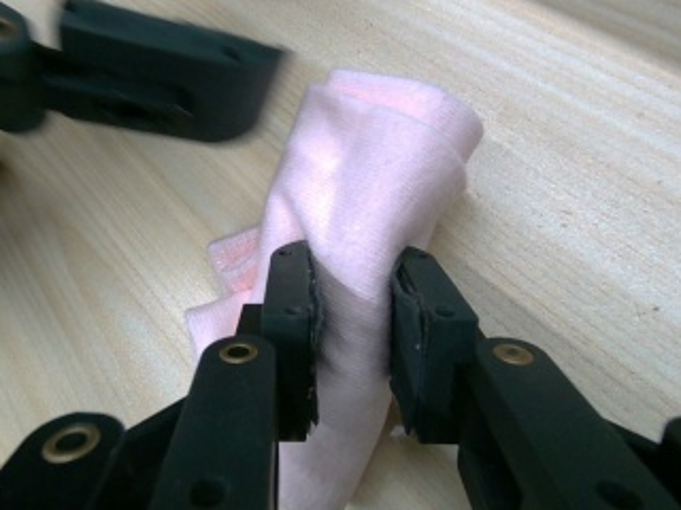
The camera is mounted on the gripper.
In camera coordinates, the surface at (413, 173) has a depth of 8.4 centimetres.
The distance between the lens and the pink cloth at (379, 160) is 8.5 centimetres.
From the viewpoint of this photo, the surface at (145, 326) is 13.5 centimetres away.
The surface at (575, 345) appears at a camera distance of 10.7 centimetres.
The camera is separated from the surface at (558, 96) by 12.3 centimetres.
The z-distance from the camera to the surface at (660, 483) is 4.8 centimetres.
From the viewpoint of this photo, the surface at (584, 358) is 10.6 centimetres away.
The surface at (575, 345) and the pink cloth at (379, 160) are 6.3 centimetres apart.
